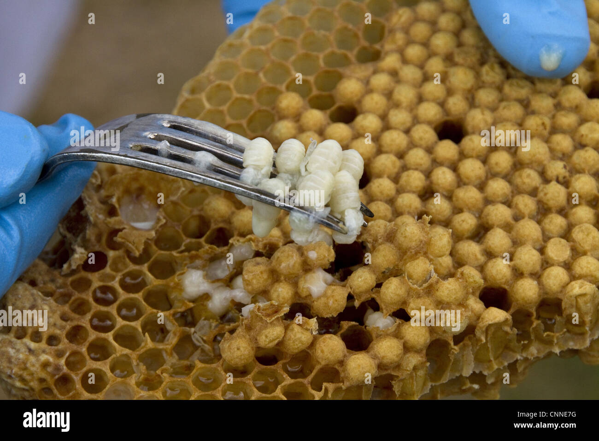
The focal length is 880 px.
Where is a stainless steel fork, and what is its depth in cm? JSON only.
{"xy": [180, 157], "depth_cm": 20.0}
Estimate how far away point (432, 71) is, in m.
0.243
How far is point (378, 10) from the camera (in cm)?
26.1
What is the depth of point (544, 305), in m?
0.219
